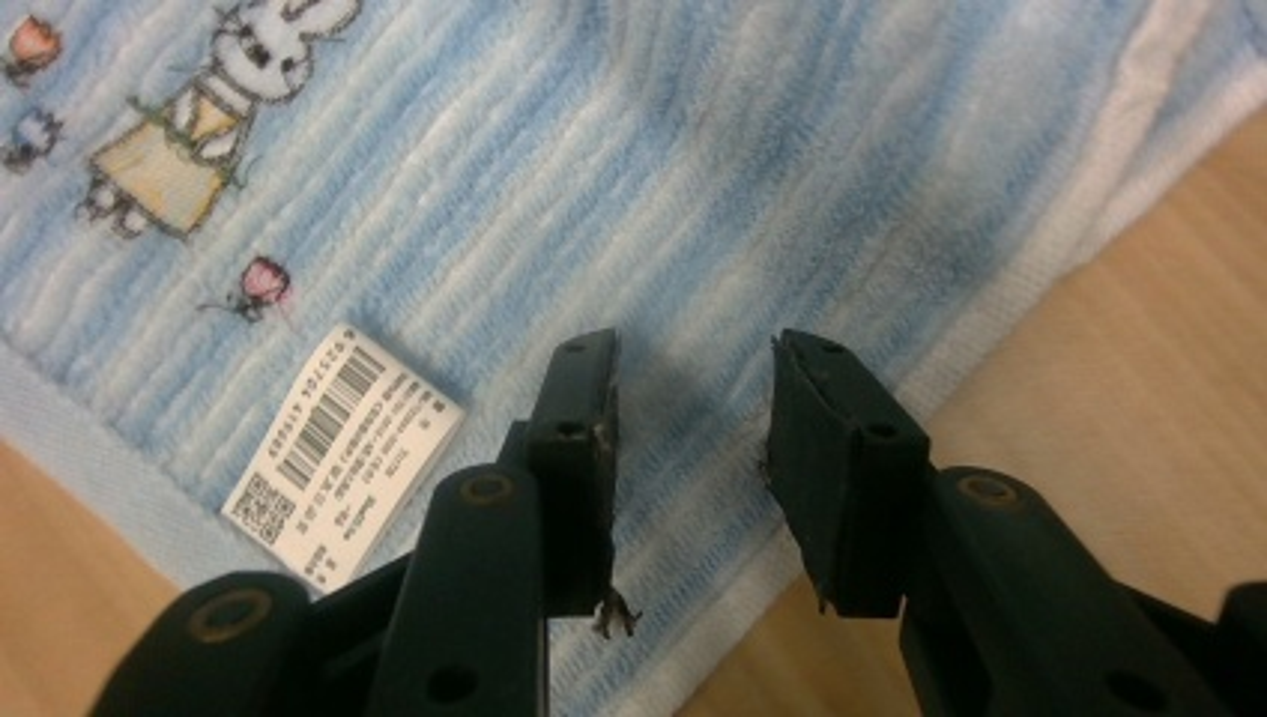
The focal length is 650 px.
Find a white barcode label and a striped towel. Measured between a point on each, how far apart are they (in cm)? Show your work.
White barcode label: pixel (342, 449), depth ≈ 11.6 cm
Striped towel: pixel (629, 180), depth ≈ 11.7 cm
Offset in the image plane ≈ 7.1 cm
Depth offset = 11.7 - 11.6 = 0.1 cm
Distance = √(offset in the image plane² + depth offset²) = √(7.1² + 0.1²) = 7.1 cm
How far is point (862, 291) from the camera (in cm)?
11.5
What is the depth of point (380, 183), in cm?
11.8
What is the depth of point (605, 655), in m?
0.11
